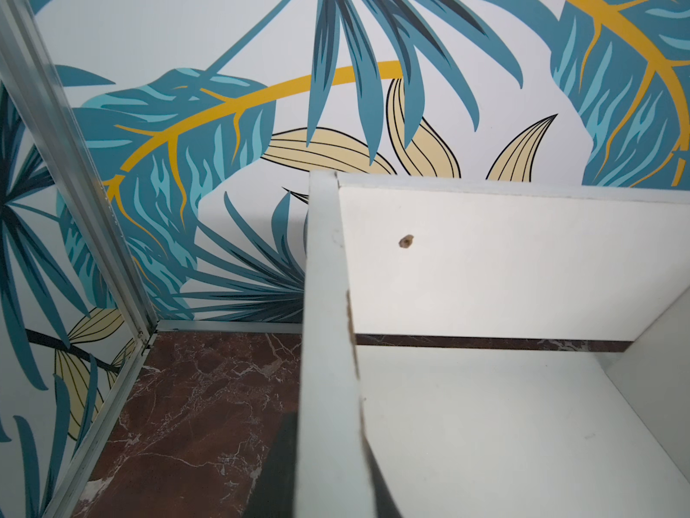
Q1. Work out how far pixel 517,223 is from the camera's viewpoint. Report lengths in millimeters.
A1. 128 millimeters

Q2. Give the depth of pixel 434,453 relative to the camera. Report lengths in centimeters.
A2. 15.0 centimeters

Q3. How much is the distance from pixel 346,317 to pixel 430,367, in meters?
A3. 0.139 meters

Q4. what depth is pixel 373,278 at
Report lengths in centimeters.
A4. 13.7 centimeters

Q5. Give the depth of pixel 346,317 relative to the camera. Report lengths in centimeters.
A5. 6.5 centimeters

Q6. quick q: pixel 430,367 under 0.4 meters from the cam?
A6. yes

